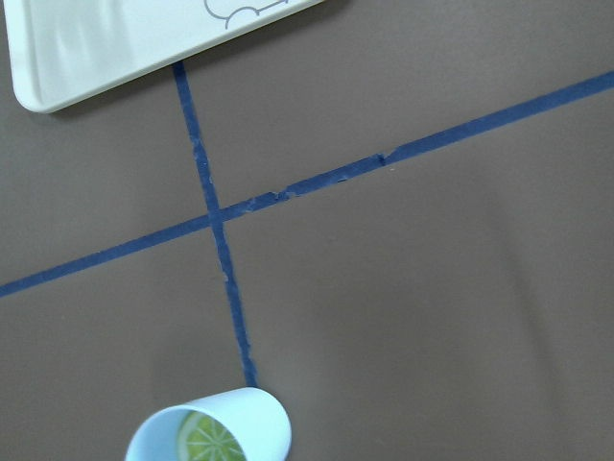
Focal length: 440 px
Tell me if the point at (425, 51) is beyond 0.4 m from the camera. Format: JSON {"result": false}
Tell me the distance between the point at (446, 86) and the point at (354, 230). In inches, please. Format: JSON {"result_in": 4.4}
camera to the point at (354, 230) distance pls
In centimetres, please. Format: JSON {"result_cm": 30.0}
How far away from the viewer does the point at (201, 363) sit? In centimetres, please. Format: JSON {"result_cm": 32.2}
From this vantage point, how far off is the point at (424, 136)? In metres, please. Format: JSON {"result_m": 0.293}
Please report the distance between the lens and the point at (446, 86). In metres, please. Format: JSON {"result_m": 0.292}
